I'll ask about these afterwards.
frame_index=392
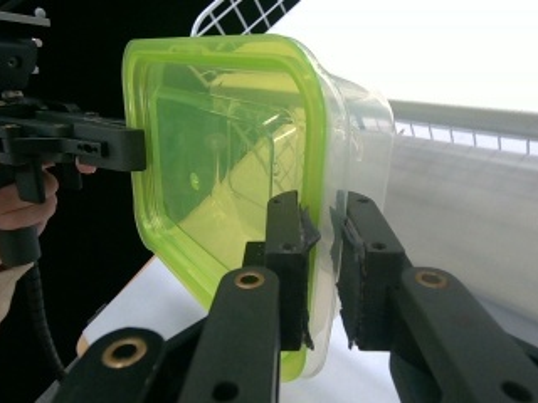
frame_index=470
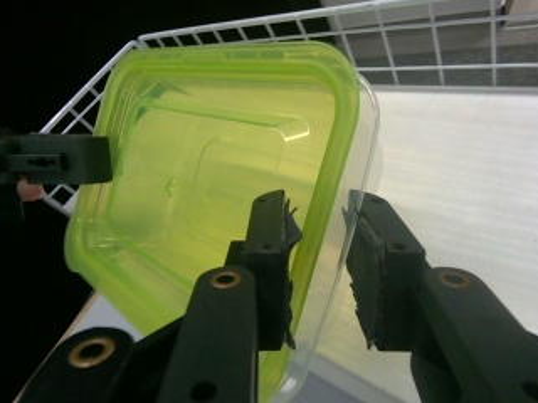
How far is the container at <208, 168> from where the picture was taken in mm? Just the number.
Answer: 204
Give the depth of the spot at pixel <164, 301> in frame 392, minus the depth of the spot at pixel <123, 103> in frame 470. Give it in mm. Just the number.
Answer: 261
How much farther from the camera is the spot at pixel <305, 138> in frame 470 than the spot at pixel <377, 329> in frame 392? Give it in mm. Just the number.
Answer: 97
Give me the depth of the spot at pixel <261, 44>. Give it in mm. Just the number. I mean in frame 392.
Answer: 104
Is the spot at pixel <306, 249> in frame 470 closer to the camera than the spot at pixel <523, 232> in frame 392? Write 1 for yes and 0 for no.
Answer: 1
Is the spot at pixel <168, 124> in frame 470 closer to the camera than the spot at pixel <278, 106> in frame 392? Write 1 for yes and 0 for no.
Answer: 0
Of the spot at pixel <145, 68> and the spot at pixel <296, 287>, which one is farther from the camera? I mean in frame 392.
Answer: spot at pixel <145, 68>
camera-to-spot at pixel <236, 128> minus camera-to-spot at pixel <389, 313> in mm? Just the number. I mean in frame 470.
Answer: 119
